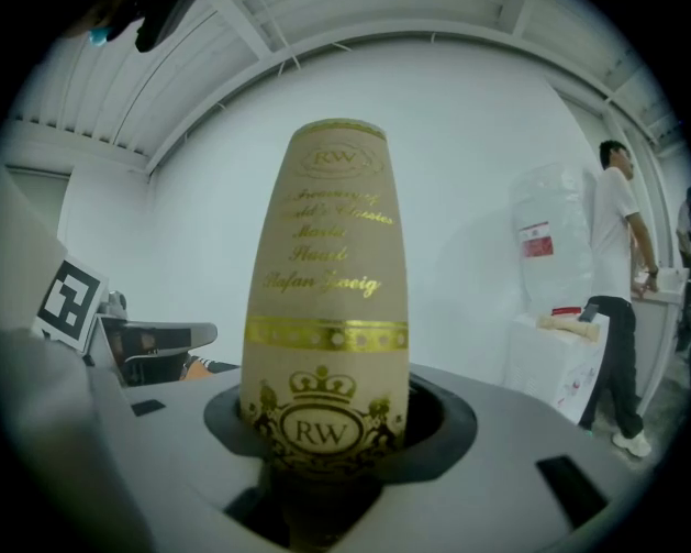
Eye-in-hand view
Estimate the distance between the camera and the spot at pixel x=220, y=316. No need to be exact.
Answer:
About 831 mm.
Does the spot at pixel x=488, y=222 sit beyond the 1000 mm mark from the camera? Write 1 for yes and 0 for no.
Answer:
0
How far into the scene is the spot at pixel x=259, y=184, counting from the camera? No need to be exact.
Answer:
About 755 mm.
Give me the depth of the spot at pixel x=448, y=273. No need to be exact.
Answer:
About 571 mm.
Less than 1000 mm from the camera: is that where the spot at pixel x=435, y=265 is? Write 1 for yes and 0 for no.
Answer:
1
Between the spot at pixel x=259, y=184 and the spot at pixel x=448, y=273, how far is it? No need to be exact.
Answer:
About 987 mm.
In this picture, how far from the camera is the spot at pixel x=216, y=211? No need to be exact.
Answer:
About 833 mm.
